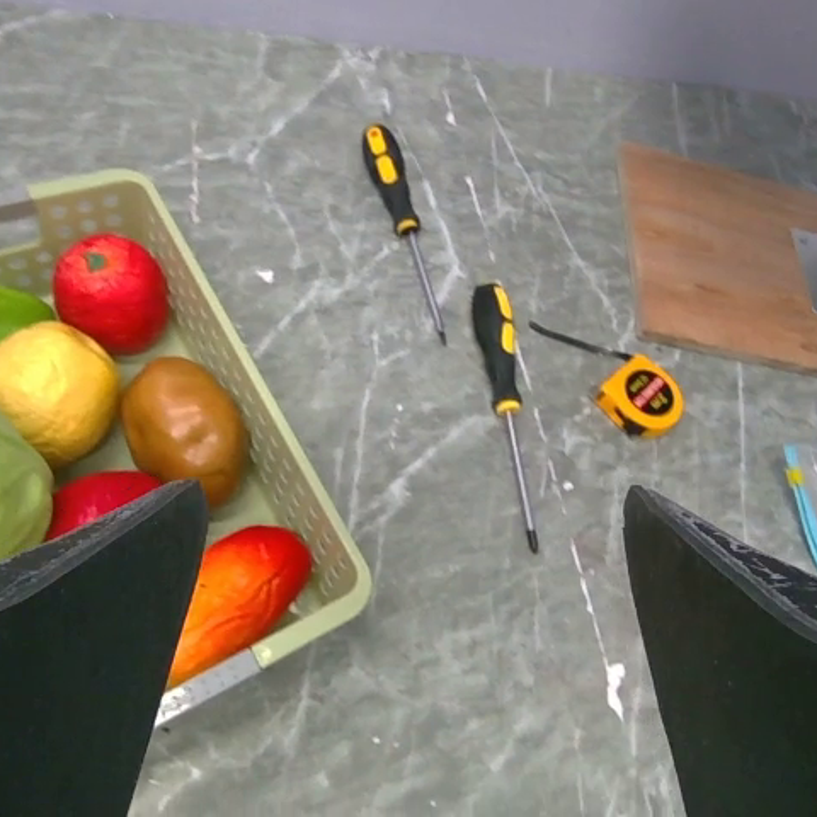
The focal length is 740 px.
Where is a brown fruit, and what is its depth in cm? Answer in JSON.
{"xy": [186, 433], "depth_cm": 38.8}
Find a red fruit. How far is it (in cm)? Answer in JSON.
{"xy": [111, 288], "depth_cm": 41.5}
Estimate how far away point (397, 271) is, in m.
0.56
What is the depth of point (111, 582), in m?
0.11
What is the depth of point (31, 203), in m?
0.41
